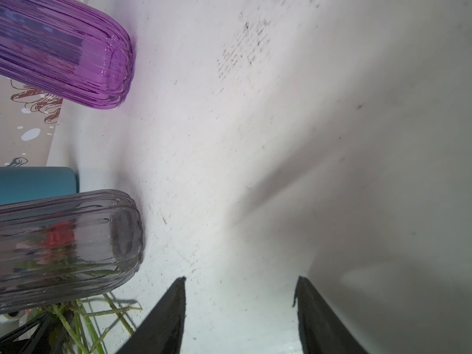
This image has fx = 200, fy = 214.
Do we move right or left to line up with the purple vase?

Left.

Tell me the distance from the viewpoint to the purple vase.

8.0 inches.

vertical offset of the purple vase from the tool axis in the gripper's frame?

4.2 inches up.

